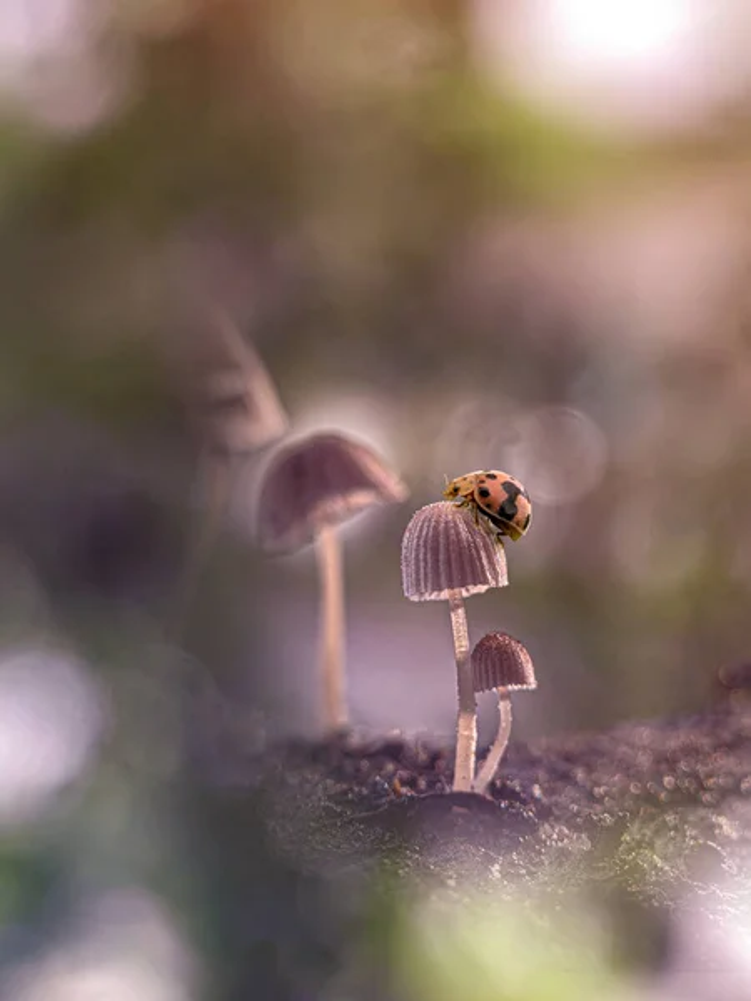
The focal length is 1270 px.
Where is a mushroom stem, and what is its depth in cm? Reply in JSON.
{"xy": [464, 698], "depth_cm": 8.3}
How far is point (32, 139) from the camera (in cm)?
12.8
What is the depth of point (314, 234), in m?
0.13
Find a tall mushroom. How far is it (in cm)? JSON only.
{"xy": [316, 516], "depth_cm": 10.2}
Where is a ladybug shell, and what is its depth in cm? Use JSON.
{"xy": [496, 499], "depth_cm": 7.9}
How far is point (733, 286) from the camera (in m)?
0.12
